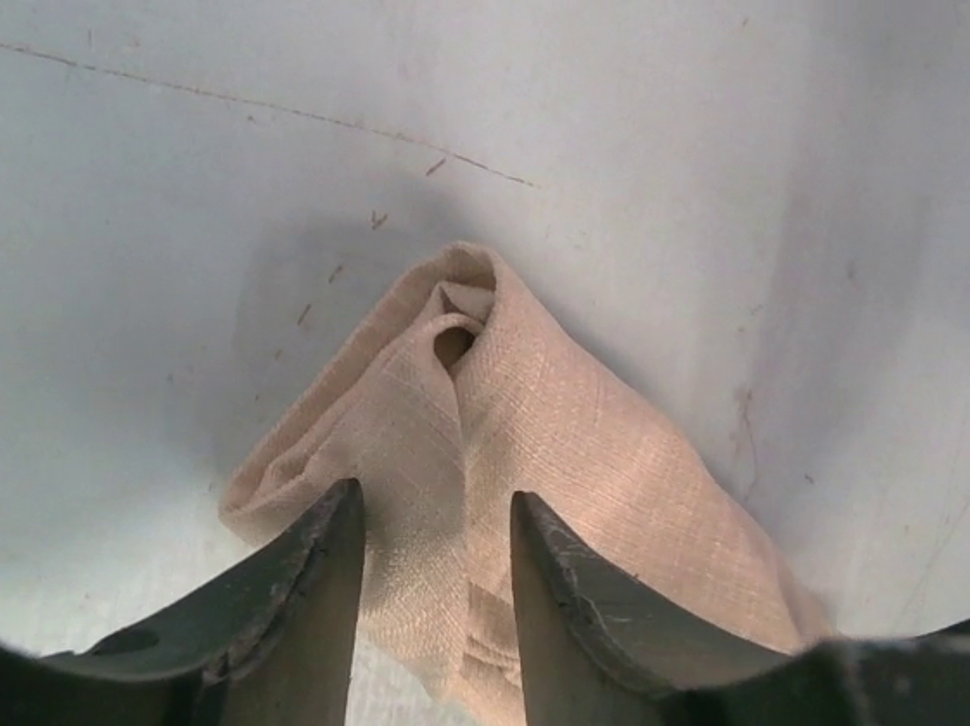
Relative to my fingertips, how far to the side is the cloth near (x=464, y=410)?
Looks like 0.007m right.
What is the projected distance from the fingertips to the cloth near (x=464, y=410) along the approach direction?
Roughly 0.020m ahead of the tips.
